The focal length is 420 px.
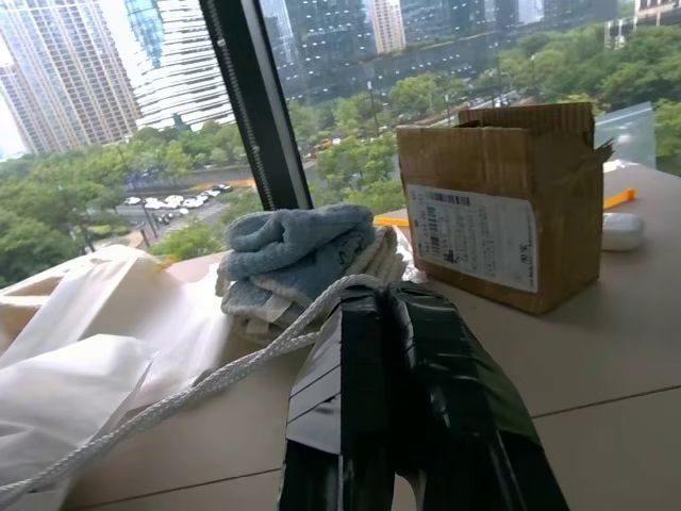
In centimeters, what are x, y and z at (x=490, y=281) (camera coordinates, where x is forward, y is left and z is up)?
(31.7, -11.4, -1.8)

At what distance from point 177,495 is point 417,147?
27.6cm

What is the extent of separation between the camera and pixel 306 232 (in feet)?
1.06

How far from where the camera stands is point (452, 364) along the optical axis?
0.208 ft

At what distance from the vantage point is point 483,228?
0.988ft

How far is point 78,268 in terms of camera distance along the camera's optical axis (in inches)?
16.47

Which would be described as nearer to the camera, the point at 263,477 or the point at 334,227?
the point at 263,477

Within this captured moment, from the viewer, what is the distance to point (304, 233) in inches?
12.76

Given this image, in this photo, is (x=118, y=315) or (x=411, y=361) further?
(x=118, y=315)

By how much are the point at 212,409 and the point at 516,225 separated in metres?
0.23

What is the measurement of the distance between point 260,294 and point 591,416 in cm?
22.5

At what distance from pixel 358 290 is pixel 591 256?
0.28m

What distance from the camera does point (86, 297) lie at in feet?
1.25

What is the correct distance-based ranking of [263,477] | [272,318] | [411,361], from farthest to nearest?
1. [272,318]
2. [263,477]
3. [411,361]

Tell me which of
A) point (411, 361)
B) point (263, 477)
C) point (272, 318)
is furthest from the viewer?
point (272, 318)

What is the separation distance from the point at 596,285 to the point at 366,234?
174 millimetres

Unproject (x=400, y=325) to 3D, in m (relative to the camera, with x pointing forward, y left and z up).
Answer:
(0.074, -0.011, -0.012)

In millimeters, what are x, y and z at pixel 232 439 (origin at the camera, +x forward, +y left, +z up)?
(251, 63, -108)

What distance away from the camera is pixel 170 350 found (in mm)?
336

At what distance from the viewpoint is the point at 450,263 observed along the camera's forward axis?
13.46 inches

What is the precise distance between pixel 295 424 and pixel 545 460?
0.04 meters

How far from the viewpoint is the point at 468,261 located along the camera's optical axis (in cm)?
32.5

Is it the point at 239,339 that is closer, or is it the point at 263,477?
the point at 263,477
